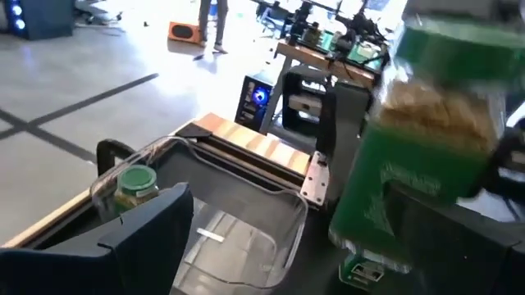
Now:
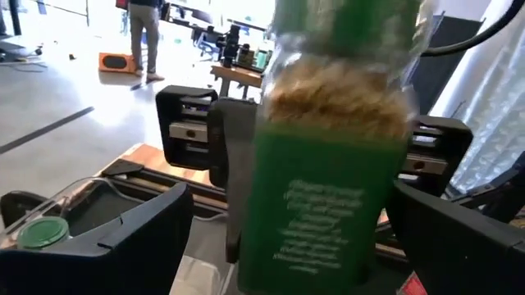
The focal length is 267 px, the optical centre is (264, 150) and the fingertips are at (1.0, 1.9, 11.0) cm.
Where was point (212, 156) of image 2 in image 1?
[321, 127]
